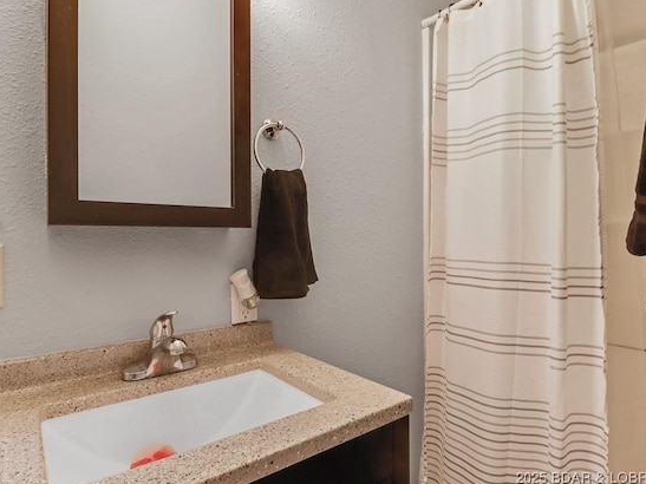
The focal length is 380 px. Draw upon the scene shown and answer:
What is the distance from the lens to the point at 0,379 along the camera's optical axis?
0.66m

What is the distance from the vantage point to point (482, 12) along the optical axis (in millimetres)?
1168

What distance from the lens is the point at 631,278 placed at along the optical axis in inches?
46.3

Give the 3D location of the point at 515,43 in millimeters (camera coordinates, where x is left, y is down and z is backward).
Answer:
(-535, -556, -1084)

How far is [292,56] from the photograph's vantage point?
41.2 inches

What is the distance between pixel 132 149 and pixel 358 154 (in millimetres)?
675

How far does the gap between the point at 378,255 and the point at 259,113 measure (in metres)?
0.59

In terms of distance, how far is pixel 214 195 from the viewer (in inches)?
34.1

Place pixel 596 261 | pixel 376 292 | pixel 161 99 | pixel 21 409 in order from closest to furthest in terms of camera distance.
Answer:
pixel 21 409, pixel 161 99, pixel 596 261, pixel 376 292

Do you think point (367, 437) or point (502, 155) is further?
point (502, 155)

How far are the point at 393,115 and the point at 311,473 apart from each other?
1.12m

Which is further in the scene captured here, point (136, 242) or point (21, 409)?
point (136, 242)

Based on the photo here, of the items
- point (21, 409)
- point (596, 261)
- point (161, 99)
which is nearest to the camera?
point (21, 409)

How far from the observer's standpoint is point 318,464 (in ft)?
1.83

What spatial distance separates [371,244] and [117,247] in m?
0.75

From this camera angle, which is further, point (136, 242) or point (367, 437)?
point (136, 242)

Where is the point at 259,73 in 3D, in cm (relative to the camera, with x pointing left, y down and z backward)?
(17, -44, -98)

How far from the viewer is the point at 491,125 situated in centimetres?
112

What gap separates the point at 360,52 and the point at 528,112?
531 millimetres

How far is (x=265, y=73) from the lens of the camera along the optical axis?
3.26ft

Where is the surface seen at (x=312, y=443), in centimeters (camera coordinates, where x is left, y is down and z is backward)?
(2, 28, -53)

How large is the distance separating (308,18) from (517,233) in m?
0.85

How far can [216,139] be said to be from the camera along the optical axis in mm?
873
